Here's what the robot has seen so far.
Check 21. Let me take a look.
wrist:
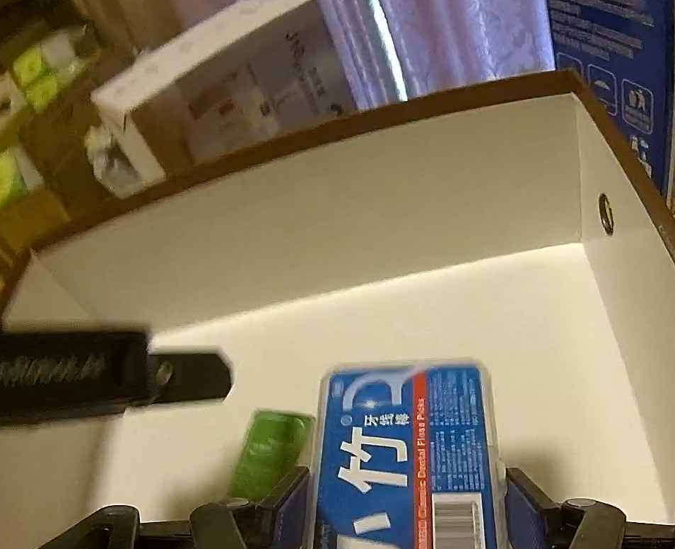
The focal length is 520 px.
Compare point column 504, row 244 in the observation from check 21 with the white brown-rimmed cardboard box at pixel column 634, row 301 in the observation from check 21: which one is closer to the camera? white brown-rimmed cardboard box at pixel column 634, row 301 in the observation from check 21
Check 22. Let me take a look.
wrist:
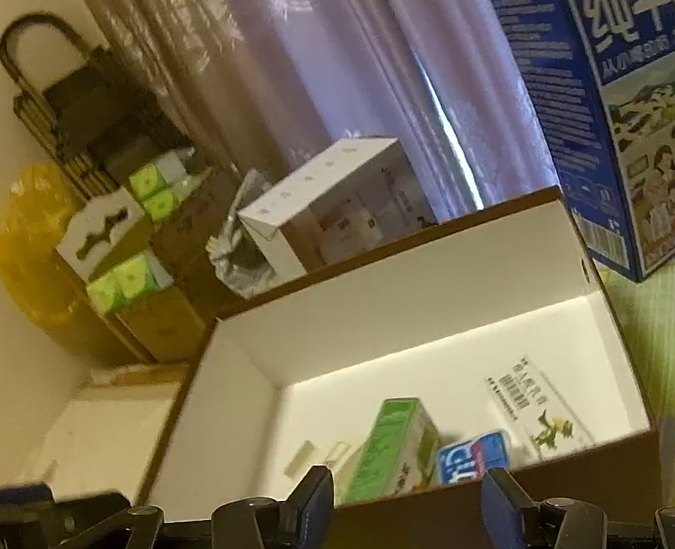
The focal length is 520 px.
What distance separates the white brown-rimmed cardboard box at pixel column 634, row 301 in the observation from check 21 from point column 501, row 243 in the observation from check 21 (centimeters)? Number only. 10.6
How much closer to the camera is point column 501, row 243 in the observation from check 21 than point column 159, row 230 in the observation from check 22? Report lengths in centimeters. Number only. 88.4
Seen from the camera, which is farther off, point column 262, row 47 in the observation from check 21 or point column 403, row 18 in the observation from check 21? point column 403, row 18 in the observation from check 21
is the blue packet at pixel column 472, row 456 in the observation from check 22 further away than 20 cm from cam yes
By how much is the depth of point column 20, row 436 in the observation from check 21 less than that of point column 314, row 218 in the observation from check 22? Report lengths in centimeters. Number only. 31.1
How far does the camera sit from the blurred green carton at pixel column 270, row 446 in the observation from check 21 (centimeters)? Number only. 20.9
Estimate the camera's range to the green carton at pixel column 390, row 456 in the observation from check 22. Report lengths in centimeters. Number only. 33.6
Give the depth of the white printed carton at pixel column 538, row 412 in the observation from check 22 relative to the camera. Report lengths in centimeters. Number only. 33.7
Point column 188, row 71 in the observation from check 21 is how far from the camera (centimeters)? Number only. 36.2
